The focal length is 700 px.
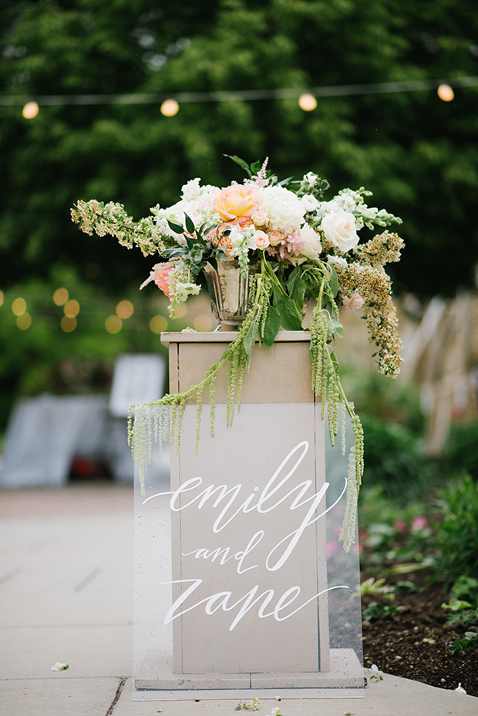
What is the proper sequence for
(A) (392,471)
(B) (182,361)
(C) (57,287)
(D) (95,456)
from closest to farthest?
1. (B) (182,361)
2. (A) (392,471)
3. (D) (95,456)
4. (C) (57,287)

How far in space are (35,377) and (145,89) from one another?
1251cm

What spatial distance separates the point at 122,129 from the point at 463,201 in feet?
13.1

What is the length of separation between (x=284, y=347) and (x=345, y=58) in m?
6.11

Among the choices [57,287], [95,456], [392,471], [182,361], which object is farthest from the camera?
[57,287]

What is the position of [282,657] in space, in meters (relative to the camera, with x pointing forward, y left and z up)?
(2.52, -0.16, -1.07)

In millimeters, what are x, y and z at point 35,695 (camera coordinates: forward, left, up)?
(2588, 747, -1242)

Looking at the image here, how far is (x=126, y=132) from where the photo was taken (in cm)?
745

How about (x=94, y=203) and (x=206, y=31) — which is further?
(x=206, y=31)

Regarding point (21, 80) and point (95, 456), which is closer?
point (21, 80)

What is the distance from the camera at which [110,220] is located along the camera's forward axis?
8.57 ft

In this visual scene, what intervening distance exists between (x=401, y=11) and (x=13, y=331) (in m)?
14.7

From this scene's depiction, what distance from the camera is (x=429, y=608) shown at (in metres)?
3.58

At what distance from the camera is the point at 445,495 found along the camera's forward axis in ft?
14.5

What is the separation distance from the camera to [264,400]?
8.38 ft

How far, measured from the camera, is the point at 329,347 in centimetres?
257

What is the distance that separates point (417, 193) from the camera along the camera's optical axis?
8.09 m

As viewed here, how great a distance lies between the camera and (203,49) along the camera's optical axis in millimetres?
7086

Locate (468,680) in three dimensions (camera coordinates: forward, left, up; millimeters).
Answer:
(2688, -876, -1231)

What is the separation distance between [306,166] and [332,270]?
5397mm

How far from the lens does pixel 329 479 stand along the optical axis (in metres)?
2.55

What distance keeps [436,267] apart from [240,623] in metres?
7.43
